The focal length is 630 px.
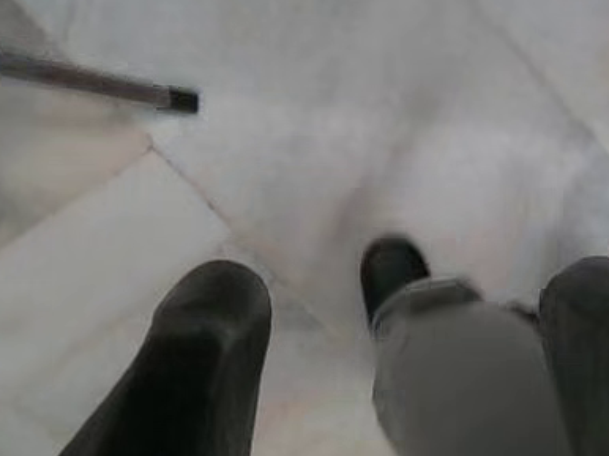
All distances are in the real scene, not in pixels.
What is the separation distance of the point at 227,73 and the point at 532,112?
28.8 cm

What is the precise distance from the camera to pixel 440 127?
1.949 feet

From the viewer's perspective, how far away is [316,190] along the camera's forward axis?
0.607 m

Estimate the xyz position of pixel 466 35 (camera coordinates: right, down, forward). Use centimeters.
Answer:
(15.1, -17.9, 59.1)

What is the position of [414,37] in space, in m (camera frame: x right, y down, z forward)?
(0.103, -0.178, 0.595)

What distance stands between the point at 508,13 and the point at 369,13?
0.424ft

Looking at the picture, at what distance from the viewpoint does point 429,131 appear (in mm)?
595

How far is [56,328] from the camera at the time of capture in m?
0.636

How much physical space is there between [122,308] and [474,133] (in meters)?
0.377

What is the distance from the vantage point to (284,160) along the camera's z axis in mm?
608

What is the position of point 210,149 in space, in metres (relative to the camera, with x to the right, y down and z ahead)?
(-0.087, -0.074, 0.613)

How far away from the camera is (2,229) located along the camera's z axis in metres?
0.634

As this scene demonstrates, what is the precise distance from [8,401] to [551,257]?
55.3cm

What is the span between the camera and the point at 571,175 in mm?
588

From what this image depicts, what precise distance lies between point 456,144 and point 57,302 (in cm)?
41.4

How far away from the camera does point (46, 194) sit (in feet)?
2.060

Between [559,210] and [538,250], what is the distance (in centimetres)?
4.2

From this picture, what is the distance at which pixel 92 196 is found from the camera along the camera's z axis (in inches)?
24.57
